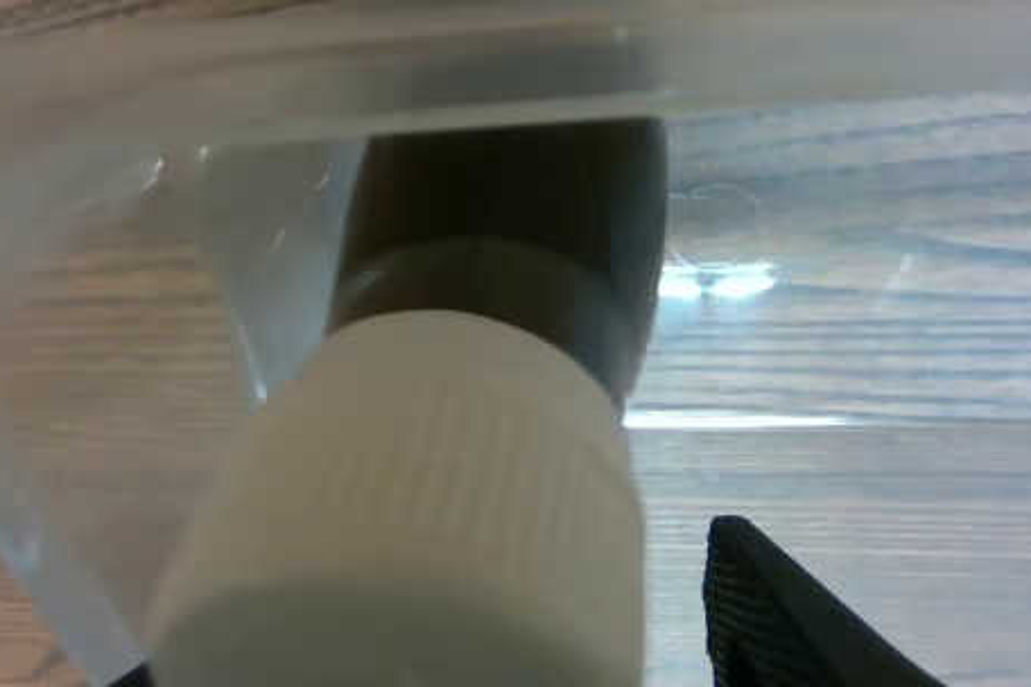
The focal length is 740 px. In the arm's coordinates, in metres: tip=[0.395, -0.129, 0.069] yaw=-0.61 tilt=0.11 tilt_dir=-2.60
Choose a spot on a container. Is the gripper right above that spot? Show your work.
Container: at (948, 75)
Going straight down, the gripper lands at: (553, 259)
Error right in the image ≈ 0.070 m
Error up in the image ≈ 0.043 m
Image right, in the arm's axes = (cos(yaw), sin(yaw)) = (cos(-0.61), sin(-0.61)) = (0.820, -0.573)
Image up, in the arm's axes = (-sin(yaw), cos(yaw)) = (0.573, 0.820)
Move = error right × image right + error up × image up = 0.070 × (0.820, -0.573) + 0.043 × (0.573, 0.820) = (0.082, -0.005) m
New position = tip + move = (0.395, -0.129) + (0.082, -0.005) = (0.477, -0.134) m
Distance to move = √(0.082² + (-0.005)²) = 0.082 m
Lined up (within 0.02 m)? 0.082 ≥ 0.02, so no
